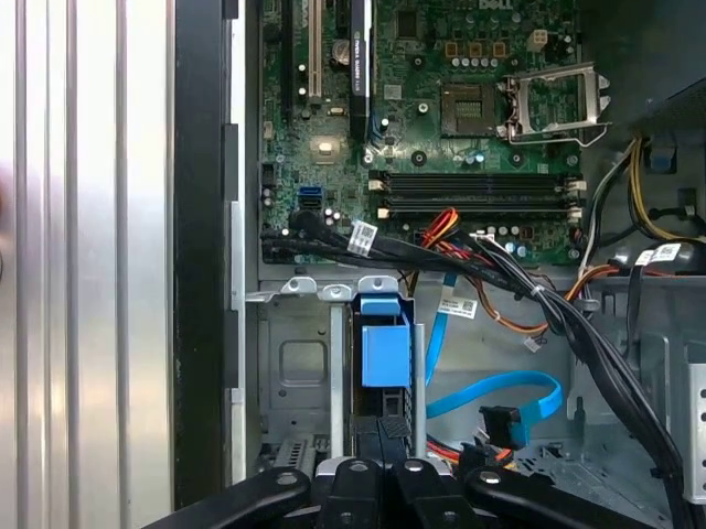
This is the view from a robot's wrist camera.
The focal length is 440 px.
From where the camera stands, is the surface at x=509, y=489 or the disk seen at x=383, y=351 closer?
The surface at x=509, y=489
How far is the surface at x=220, y=237 from where the picture was taken?
~172 millimeters
Which is nearer to the camera, would you say: the surface at x=166, y=148 or the surface at x=581, y=385?
The surface at x=581, y=385
Tell me how far into the scene the surface at x=609, y=42 sits, measured from the camera.
~308 millimeters
Find the depth of the surface at x=693, y=139.
~329 millimeters
What distance is the surface at x=45, y=433 from the camera at?
~342 millimeters
